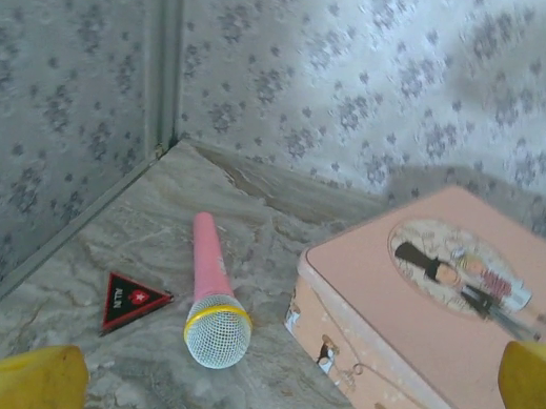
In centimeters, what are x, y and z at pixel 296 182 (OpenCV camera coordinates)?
(3.1, -3.0, 55.9)

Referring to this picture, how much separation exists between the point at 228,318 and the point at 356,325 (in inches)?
3.71

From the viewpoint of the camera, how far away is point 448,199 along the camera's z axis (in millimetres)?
428

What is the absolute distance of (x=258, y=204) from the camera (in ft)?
1.659

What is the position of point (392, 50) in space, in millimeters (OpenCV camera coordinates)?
(140, -179, 478)

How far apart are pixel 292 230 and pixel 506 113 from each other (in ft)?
0.941

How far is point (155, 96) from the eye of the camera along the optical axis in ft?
1.865

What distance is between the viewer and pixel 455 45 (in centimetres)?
45.6

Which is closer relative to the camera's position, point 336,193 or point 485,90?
point 485,90

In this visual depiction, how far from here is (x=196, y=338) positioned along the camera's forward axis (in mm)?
304

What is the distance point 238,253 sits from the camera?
43.3cm

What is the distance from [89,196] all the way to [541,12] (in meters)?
0.546

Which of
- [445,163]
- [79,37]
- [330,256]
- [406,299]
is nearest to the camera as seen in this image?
[406,299]

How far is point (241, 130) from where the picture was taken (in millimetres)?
594

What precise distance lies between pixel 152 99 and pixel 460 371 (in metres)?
0.491

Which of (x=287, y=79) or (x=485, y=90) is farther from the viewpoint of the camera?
(x=287, y=79)

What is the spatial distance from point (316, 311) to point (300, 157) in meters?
0.304

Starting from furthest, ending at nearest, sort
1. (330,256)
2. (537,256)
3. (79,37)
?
1. (79,37)
2. (537,256)
3. (330,256)

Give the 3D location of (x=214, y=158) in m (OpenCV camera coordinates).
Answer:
(-0.080, -0.063, 0.569)

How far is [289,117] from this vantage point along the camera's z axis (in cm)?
56.1

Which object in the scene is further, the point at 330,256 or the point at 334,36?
the point at 334,36

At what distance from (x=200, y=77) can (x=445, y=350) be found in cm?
45.7

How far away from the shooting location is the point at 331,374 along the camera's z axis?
1.088ft
